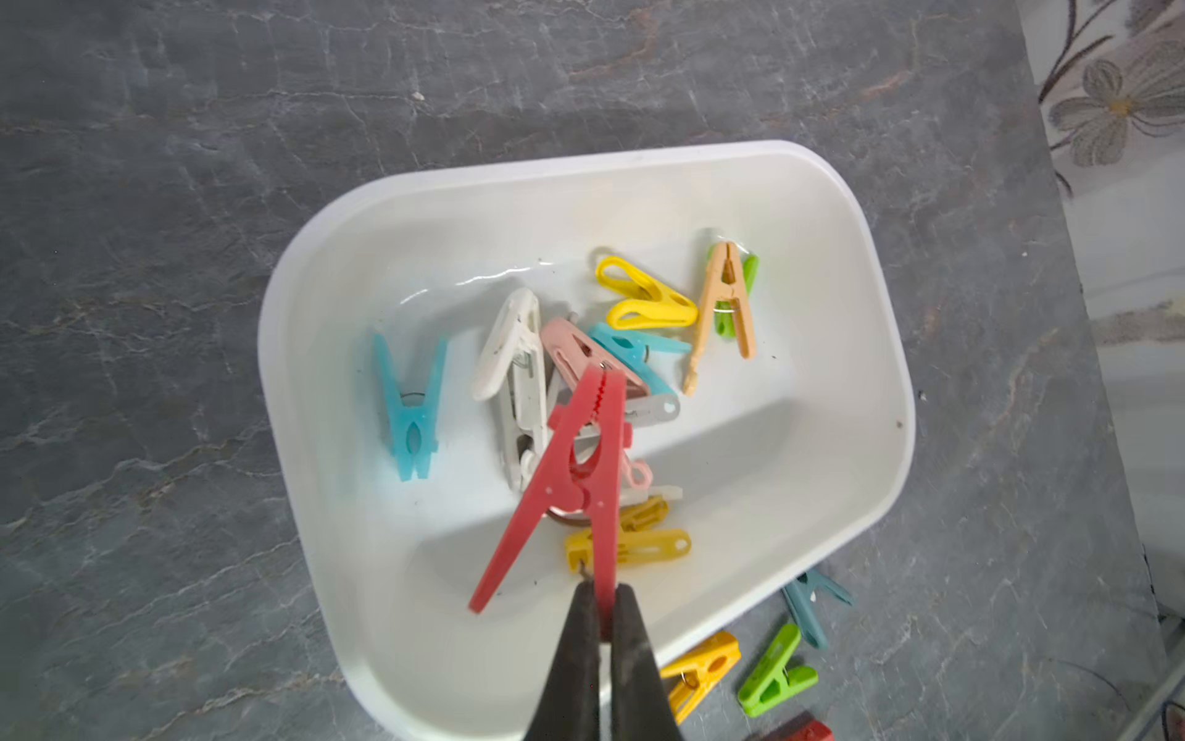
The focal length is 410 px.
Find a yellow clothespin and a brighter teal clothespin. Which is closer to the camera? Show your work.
Yellow clothespin: at (660, 307), depth ≈ 20.2 cm
Brighter teal clothespin: at (413, 420), depth ≈ 16.2 cm
Depths: 16.2 < 20.2
Closer: brighter teal clothespin
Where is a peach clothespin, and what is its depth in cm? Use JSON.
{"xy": [726, 273], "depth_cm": 22.2}
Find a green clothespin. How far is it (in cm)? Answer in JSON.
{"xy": [775, 683], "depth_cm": 22.4}
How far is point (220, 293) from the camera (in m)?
0.156
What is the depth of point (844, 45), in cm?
30.7
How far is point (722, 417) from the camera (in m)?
0.231
